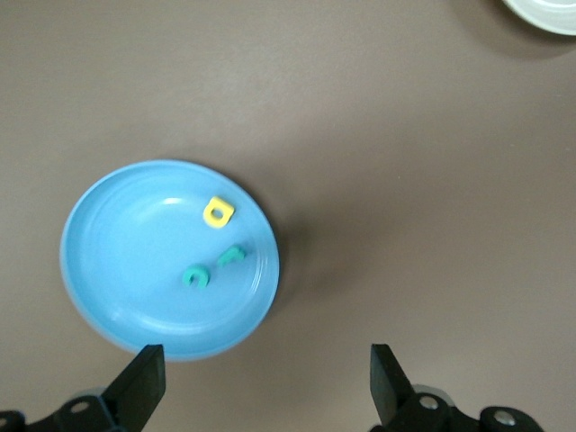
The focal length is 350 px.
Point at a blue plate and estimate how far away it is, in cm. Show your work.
Location: (137, 238)
Endpoints: (63, 234), (277, 283)
Size in the image = √((277 − 63)² + (283 − 234)²) = 220 px
Physical size ≈ 19.7 cm
Distance = focal length × physical size ÷ size in the image = 350 × 19.7 ÷ 220 = 31.3 cm
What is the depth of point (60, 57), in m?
0.293
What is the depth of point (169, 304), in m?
0.348
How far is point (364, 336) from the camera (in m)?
0.380
